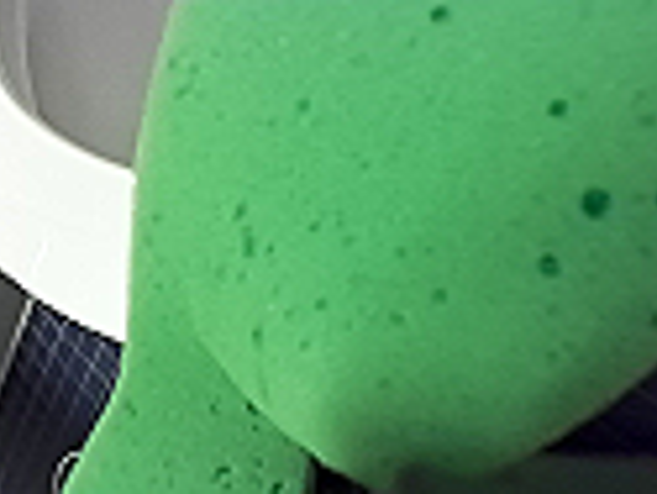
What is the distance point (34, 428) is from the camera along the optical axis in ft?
2.93

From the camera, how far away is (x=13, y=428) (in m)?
0.92

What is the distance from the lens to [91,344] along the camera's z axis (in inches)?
32.42

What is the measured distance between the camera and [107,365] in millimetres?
805

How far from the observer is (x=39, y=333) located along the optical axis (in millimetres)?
882

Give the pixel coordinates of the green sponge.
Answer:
[433,239]

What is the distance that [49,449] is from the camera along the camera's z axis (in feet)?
2.87
